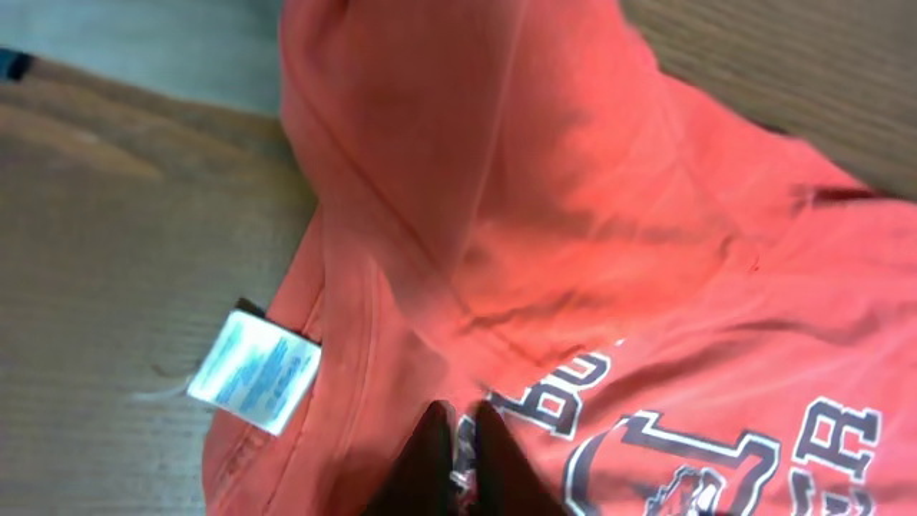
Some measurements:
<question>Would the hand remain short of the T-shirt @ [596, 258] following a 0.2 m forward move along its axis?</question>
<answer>Nope.</answer>
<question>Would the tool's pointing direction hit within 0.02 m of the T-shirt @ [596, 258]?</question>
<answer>Nope.</answer>
